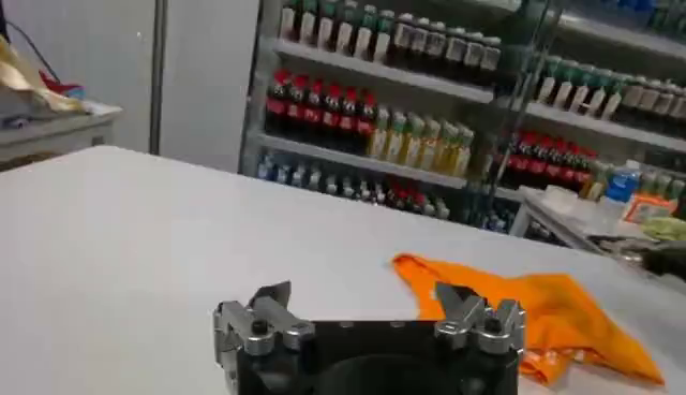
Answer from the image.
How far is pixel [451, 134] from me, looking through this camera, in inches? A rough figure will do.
Roughly 57 in.
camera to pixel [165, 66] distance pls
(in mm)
About 1910 mm.
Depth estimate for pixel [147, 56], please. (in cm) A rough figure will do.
189 cm, roughly.
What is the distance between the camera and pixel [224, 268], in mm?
I'd estimate 432 mm.
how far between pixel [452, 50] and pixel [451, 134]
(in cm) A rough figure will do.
That's roughly 32 cm.
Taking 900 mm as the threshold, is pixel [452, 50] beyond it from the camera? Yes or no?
Yes.
